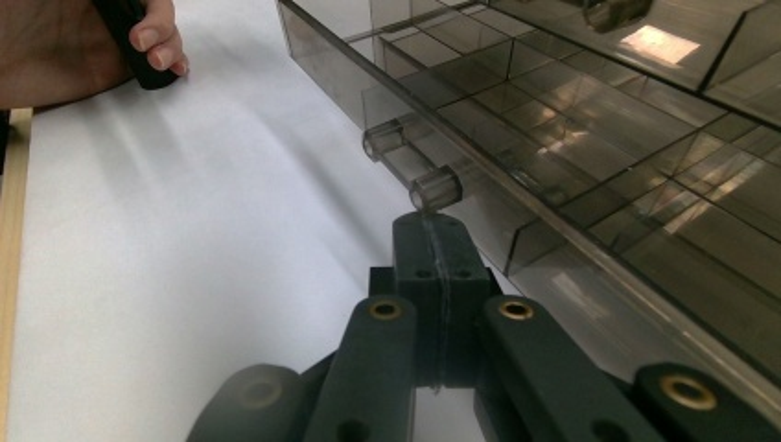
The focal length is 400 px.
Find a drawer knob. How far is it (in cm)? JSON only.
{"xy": [435, 188], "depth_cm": 9.9}
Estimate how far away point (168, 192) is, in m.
0.19
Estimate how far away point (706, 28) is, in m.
0.08
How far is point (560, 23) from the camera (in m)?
0.11
